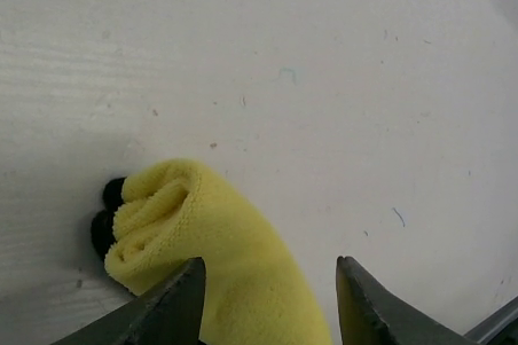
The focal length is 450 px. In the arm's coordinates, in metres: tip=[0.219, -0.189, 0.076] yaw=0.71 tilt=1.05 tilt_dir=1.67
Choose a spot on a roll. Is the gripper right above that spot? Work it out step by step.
Roll: pixel (221, 267)
Going straight down, the gripper lands at: (260, 260)
Error right in the picture: about -0.013 m
Error up in the picture: about -0.002 m
Picture right, in the arm's axes = (cos(yaw), sin(yaw)) = (cos(0.71), sin(0.71)) = (0.758, 0.652)
Picture up, in the arm's axes = (-sin(yaw), cos(yaw)) = (-0.652, 0.758)
Move = error right * picture right + error up * picture up = -0.013 * (0.758, 0.652) + (-0.002) * (-0.652, 0.758) = (-0.009, -0.010) m
New position = tip + move = (0.219, -0.189) + (-0.009, -0.010) = (0.210, -0.199) m
Length of the move = sqrt((-0.009)^2 + (-0.010)^2) = 0.013 m
Lined up (within 0.02 m)? 0.013 < 0.02, so yes
